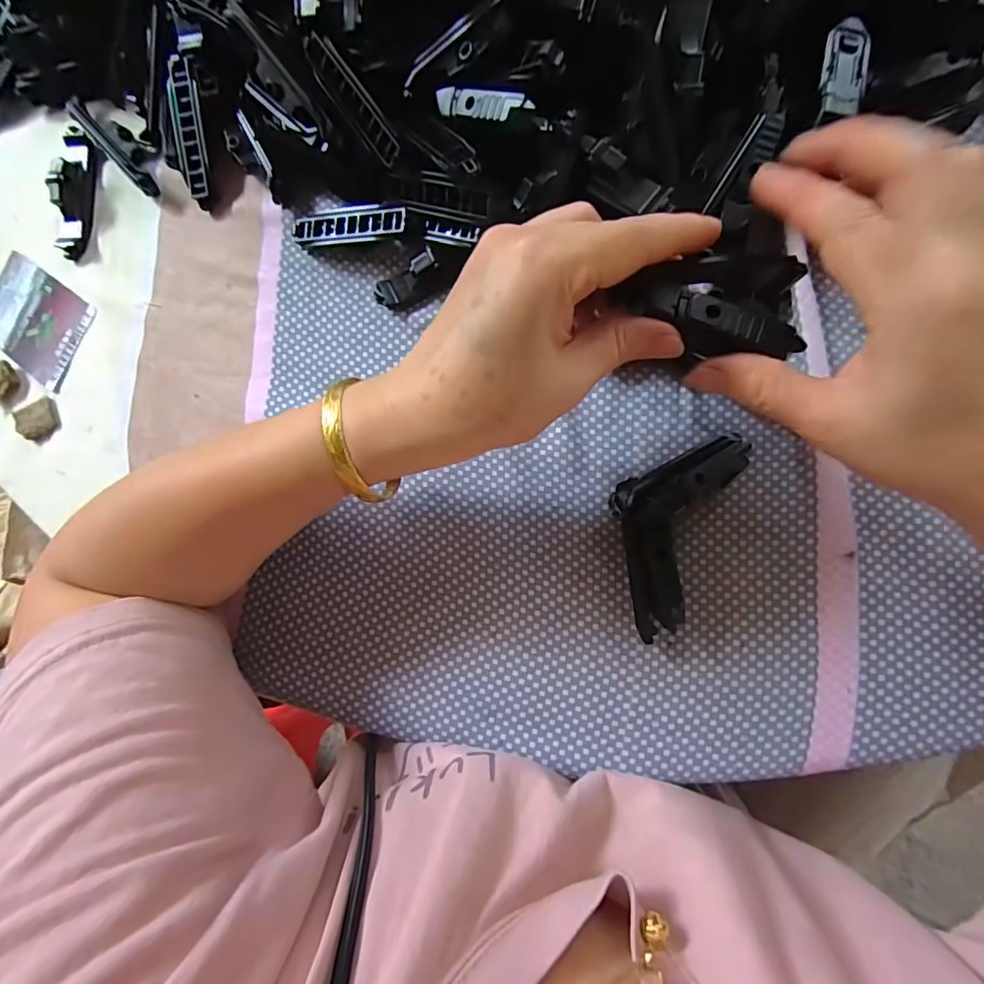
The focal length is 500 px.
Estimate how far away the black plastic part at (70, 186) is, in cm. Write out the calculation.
Edge pixels: (81, 131), (63, 256)
Physical size ≈ 7.9 cm
Size in pixels = √((81 - 63)² + (256 - 131)²) = 126 px
Distance = focal length · physical size / size in pixels = 500 · 7.9 / 126 = 31.3 cm
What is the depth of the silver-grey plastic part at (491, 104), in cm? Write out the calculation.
Edge pixels: (436, 101), (534, 108)
Physical size ≈ 4.7 cm
Size in pixels = √((534 - 436)² + (108 - 101)²) = 98 px
Distance = focal length · physical size / size in pixels = 500 · 4.7 / 98 = 24.0 cm
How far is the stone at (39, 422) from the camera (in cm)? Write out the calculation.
Edge pixels: (16, 432), (57, 410)
Physical size ≈ 3.0 cm
Size in pixels = √((57 - 16)² + (432 - 410)²) = 47 px
Distance = focal length · physical size / size in pixels = 500 · 3.0 / 47 = 31.9 cm
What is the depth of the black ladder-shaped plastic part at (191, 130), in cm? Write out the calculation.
Edge pixels: (177, 53), (201, 206)
Physical size ≈ 9.3 cm
Size in pixels = √((201 - 177)² + (206 - 53)²) = 155 px
Distance = focal length · physical size / size in pixels = 500 · 9.3 / 155 = 30.0 cm
